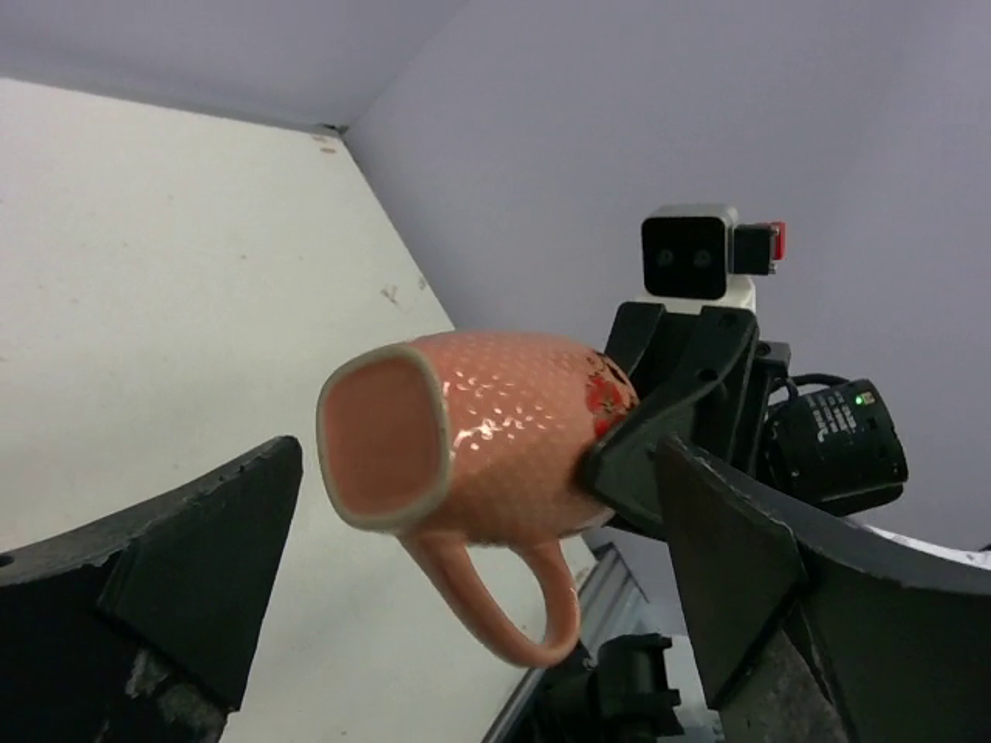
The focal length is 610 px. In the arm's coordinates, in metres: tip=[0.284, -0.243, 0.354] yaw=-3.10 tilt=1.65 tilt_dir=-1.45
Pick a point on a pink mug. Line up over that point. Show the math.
Pink mug: at (452, 434)
Going straight down, the gripper lands at: (415, 511)
Offset right in the picture: about -0.003 m
Offset up in the picture: about 0.015 m
Picture right, in the arm's axes = (cos(yaw), sin(yaw)) = (cos(-3.10), sin(-3.10)) = (-0.999, -0.042)
Picture up, in the arm's axes = (-sin(yaw), cos(yaw)) = (0.042, -0.999)
Move = offset right * picture right + offset up * picture up = -0.003 * (-0.999, -0.042) + 0.015 * (0.042, -0.999) = (0.004, -0.015) m
Goal = tip + move = (0.284, -0.243) + (0.004, -0.015) = (0.288, -0.258) m
Length of the move = sqrt(0.004^2 + (-0.015)^2) = 0.016 m
Already lined up (within 0.02 m)? 0.016 < 0.02, so yes
